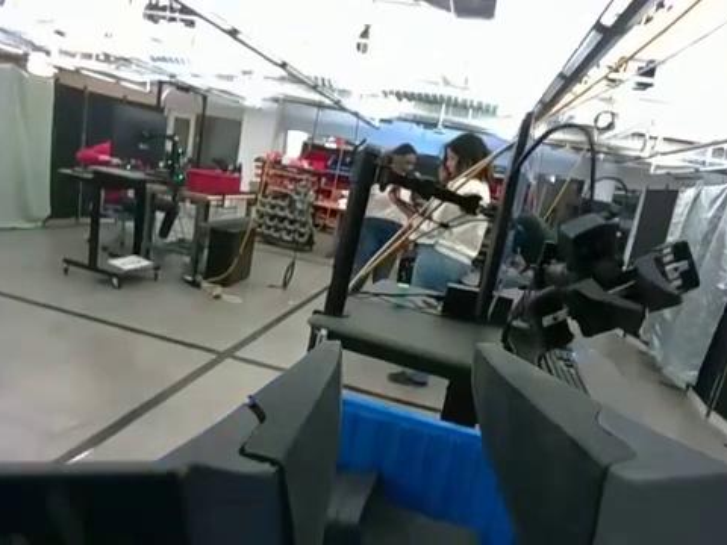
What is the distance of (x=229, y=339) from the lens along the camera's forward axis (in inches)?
129.66

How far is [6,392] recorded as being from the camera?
2.264 meters

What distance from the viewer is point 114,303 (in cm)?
355.6

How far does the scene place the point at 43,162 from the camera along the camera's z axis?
194.91 inches

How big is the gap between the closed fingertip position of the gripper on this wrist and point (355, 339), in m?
0.996

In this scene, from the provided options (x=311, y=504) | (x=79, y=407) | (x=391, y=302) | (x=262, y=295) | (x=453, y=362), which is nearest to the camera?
(x=311, y=504)

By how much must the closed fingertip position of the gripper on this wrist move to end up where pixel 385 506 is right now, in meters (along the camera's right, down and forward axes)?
(0.016, 0.263, 0.479)

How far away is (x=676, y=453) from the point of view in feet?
0.197

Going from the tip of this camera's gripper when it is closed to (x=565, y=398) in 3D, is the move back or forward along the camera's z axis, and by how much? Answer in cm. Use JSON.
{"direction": "back", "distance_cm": 3.3}

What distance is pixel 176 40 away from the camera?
4.976m

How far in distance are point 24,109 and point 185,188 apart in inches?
76.84

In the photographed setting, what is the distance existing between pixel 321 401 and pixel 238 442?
1.8 centimetres

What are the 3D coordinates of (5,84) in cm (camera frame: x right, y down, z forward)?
(-330.1, -173.8, 449.5)

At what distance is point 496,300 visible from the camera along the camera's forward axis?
1219 millimetres

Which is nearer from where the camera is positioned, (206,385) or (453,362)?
(453,362)

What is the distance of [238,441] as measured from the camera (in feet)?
0.207

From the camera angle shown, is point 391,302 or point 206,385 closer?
point 391,302

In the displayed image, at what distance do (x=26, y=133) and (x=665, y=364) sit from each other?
6149 mm

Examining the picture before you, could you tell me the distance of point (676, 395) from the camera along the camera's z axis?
3.552 meters

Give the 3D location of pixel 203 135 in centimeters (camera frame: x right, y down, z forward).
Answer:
(-174.4, -149.5, 535.4)

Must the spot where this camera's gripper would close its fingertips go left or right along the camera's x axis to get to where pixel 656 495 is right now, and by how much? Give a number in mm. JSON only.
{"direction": "right", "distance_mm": 19}

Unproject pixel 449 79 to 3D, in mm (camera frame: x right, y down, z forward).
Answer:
(846, -1915, 4867)

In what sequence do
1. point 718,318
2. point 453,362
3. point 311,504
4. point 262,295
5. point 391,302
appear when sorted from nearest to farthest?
point 311,504 → point 453,362 → point 391,302 → point 718,318 → point 262,295

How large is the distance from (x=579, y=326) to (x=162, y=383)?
250.2 centimetres

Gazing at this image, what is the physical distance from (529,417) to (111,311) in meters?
3.801

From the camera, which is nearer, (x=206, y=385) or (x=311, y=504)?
(x=311, y=504)

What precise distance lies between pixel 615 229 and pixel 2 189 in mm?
5690
